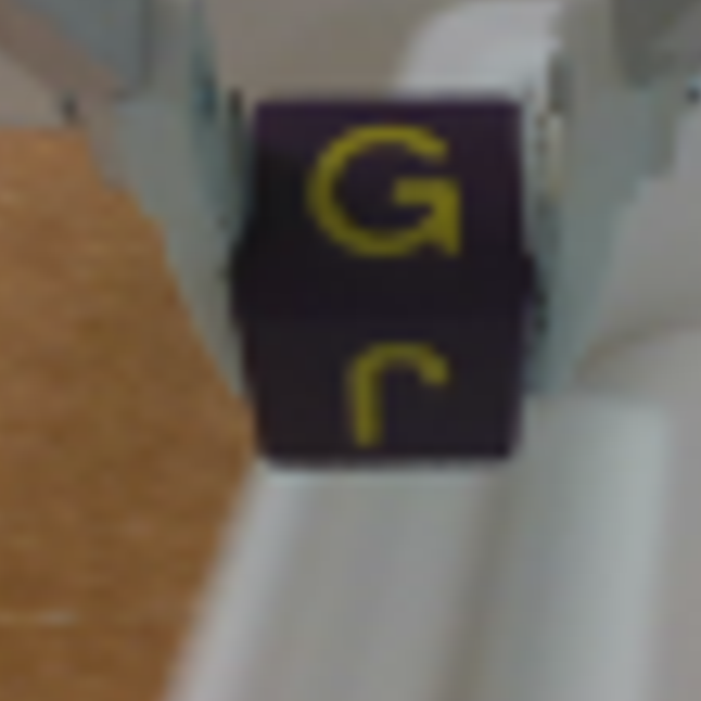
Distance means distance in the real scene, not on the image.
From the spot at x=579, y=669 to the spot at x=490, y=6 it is 18 cm.
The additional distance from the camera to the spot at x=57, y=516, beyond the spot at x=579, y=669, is 7 cm.
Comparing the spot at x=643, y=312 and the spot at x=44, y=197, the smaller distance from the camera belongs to the spot at x=643, y=312.
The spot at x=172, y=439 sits 41 cm from the camera.
